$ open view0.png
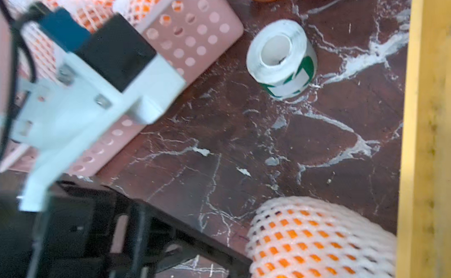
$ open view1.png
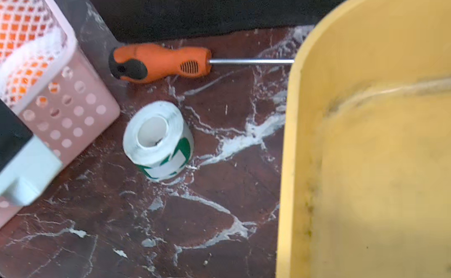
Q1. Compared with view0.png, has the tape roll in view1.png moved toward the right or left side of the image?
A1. left

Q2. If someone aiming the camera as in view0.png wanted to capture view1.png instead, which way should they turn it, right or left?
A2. right

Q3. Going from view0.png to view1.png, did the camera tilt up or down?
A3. up

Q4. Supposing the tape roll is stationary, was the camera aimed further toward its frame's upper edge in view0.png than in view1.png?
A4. no

